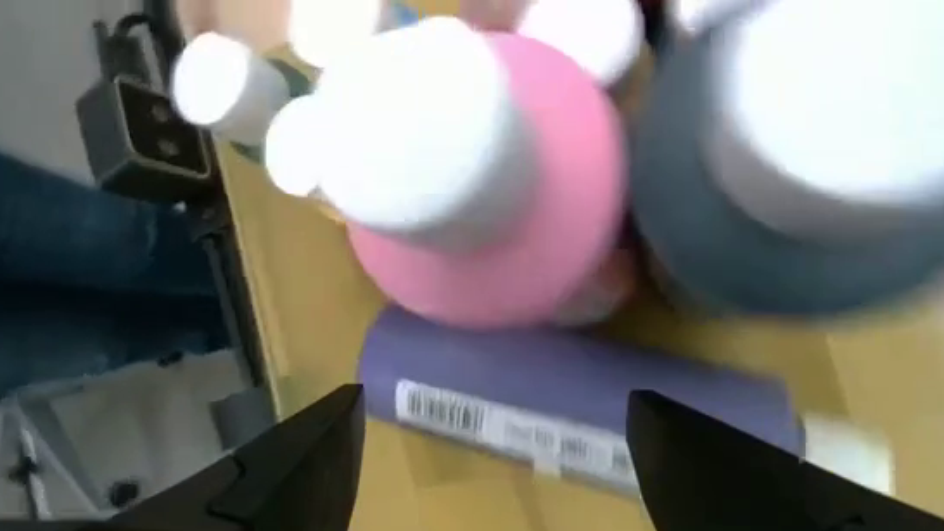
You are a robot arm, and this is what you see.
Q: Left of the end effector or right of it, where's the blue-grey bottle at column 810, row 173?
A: With respect to the fingers, the blue-grey bottle at column 810, row 173 is located on the right.
